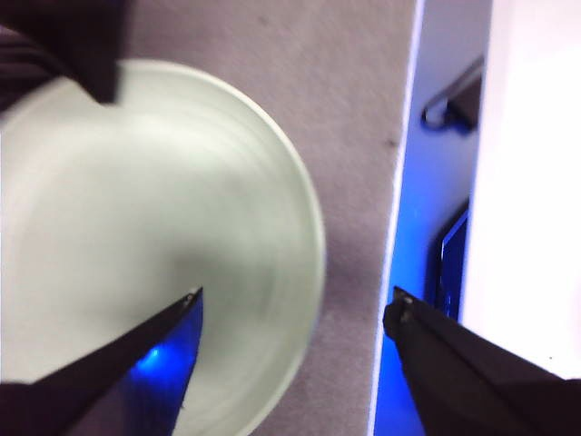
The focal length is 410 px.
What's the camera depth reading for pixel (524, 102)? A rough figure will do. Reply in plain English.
275 mm or so.
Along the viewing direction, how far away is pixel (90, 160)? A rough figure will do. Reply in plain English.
Looks like 239 mm.
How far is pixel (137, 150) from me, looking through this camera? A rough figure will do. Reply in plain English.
Somewhere near 239 mm.
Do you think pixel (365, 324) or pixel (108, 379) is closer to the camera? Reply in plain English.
Pixel (108, 379) is in front.
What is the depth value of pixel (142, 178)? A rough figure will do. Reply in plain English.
Close to 242 mm.
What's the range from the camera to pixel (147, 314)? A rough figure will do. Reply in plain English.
Depth: 231 mm.
